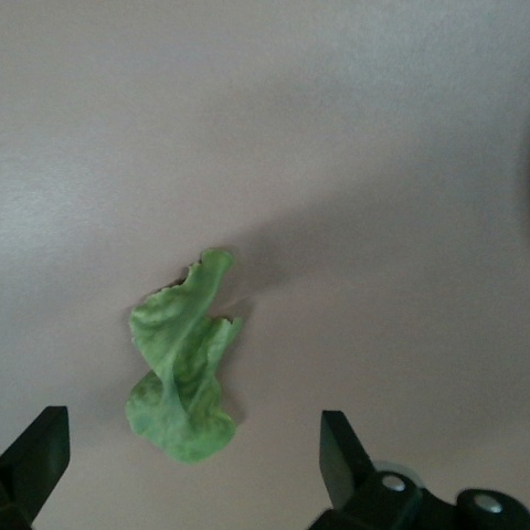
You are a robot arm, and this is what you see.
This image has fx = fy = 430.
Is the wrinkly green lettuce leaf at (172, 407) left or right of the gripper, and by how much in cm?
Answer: Left by 1.6 cm
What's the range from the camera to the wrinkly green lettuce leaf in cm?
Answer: 22.8 cm
